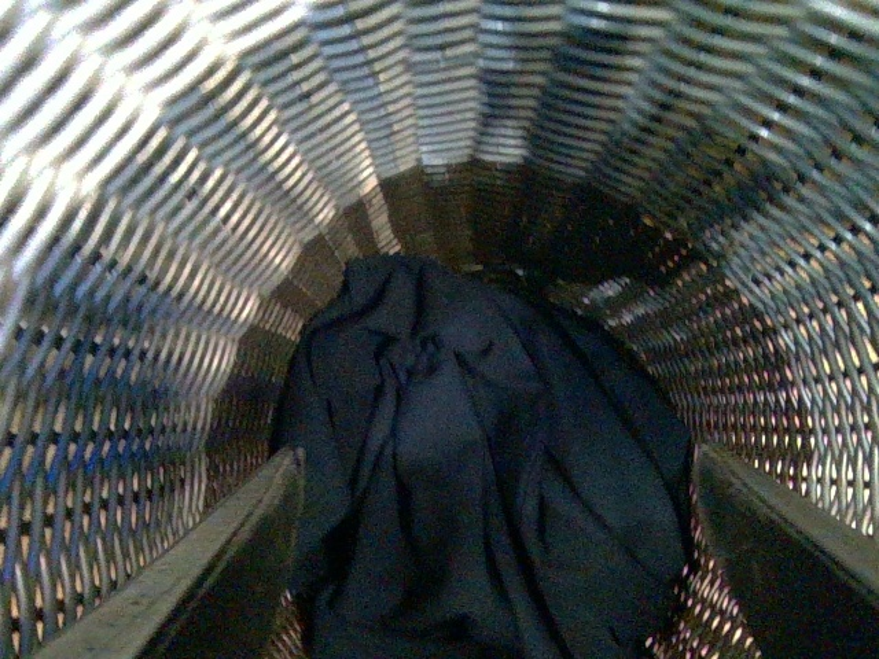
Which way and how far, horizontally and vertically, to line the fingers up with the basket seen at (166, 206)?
Left 11.9 cm, up 0.5 cm.
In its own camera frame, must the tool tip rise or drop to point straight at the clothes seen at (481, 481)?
Down.
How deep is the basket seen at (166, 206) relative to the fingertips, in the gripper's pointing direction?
14.1 cm.
